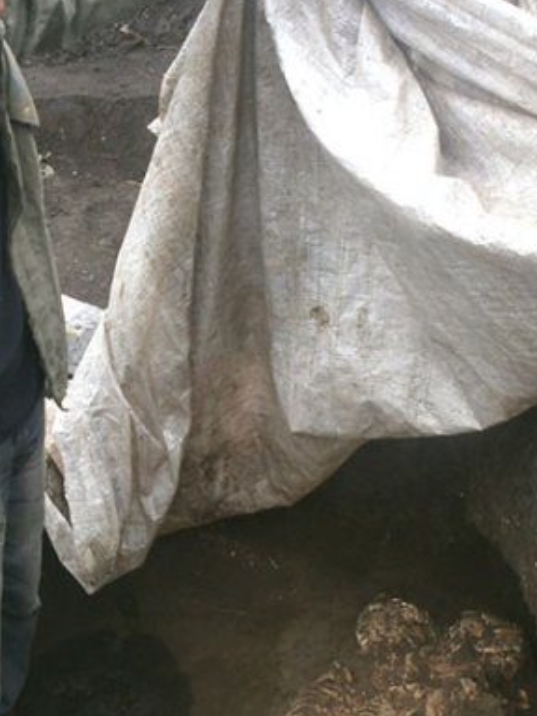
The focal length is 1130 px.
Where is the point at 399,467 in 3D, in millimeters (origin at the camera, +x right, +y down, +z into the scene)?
(334, 279, 2880)

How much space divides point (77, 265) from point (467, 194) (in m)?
2.18

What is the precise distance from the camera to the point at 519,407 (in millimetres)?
2273

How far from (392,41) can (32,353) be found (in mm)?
905

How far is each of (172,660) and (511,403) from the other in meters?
1.11

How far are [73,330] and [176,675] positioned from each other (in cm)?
99

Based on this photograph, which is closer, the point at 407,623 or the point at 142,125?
the point at 407,623

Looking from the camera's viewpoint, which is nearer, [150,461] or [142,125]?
[150,461]

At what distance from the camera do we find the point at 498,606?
2665 millimetres

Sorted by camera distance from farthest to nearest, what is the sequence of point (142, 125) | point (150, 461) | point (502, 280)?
point (142, 125)
point (150, 461)
point (502, 280)

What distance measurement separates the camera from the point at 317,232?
2.41 m

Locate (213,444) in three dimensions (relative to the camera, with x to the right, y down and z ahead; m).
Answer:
(-0.13, 0.21, 2.74)

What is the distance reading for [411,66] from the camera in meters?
2.23

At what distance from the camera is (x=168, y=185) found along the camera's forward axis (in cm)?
239

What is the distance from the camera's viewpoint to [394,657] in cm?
262

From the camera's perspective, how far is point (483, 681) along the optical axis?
2.53 m

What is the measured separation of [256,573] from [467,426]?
0.88m

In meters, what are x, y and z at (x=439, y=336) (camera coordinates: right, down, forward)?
(0.34, -0.04, 2.28)

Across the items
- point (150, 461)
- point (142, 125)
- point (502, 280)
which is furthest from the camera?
point (142, 125)

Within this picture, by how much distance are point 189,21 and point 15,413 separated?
12.0 ft

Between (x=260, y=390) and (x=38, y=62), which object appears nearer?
(x=260, y=390)

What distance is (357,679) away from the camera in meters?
2.60

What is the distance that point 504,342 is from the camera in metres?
2.16
